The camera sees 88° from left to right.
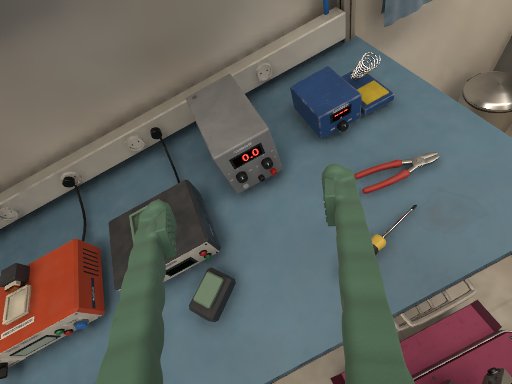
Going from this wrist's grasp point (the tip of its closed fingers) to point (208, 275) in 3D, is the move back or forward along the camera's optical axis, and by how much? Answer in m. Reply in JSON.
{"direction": "forward", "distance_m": 0.355}

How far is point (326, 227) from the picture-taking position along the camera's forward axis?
22.15 inches

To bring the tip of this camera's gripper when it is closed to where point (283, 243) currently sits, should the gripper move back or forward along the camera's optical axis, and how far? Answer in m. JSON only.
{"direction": "forward", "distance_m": 0.399}

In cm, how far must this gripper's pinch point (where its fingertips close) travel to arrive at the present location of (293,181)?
47.9

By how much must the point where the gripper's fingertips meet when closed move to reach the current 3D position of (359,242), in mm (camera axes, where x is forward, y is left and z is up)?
(-79, -43, -13)

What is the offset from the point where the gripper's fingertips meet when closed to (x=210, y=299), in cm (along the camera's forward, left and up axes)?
(33.0, 8.1, -20.0)

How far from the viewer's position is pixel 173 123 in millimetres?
798

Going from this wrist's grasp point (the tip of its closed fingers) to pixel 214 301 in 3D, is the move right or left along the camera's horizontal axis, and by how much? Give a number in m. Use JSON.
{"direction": "left", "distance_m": 0.075}

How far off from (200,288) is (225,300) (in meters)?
0.056

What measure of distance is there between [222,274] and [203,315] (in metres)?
0.082

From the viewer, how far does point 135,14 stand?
2.072ft

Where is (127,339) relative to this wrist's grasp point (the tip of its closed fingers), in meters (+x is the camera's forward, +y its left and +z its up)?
(-0.097, 0.031, -0.038)

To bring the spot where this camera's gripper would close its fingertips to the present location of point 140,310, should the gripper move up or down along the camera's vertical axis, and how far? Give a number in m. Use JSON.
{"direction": "down", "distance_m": 0.033}

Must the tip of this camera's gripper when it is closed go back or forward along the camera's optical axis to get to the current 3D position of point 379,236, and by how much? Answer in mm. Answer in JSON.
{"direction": "forward", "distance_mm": 328}

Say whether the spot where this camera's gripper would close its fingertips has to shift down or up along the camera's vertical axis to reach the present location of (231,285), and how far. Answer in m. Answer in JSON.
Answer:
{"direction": "down", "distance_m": 0.185}

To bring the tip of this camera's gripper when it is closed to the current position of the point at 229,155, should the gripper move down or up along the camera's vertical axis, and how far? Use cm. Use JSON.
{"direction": "up", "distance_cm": 7.9}

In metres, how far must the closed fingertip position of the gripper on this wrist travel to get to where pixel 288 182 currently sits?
0.480

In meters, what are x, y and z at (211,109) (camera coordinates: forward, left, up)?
(0.611, 0.103, 0.191)

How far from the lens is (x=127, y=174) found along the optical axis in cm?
82.5
